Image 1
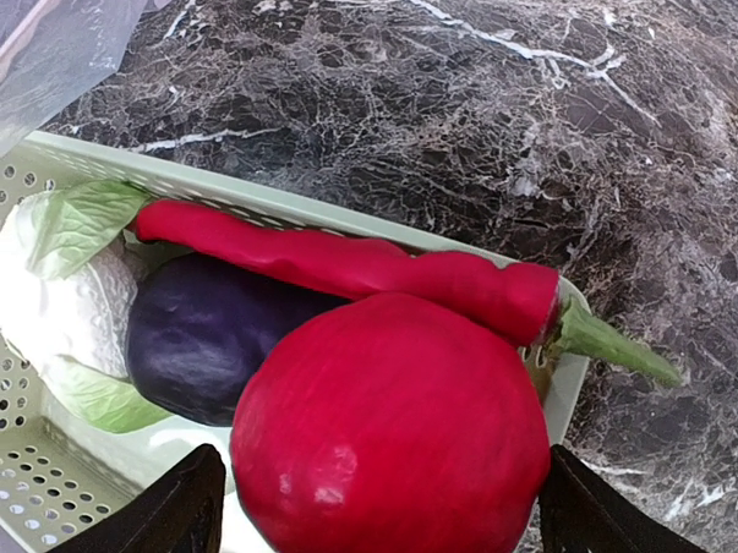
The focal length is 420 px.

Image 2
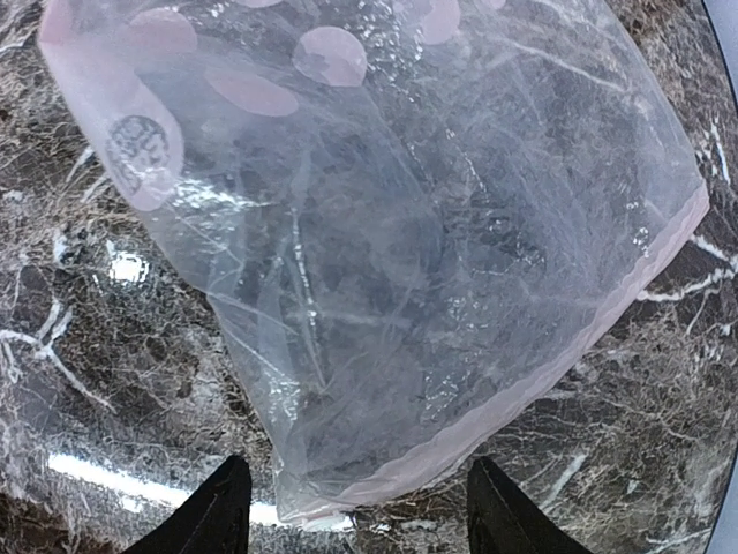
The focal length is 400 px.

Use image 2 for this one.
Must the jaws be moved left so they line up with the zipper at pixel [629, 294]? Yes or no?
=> No.
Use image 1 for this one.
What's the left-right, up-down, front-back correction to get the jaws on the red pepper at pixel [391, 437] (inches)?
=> Right by 0.1 inches, up by 1.1 inches and back by 0.5 inches.
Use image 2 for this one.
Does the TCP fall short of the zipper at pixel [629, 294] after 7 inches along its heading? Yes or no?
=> No.
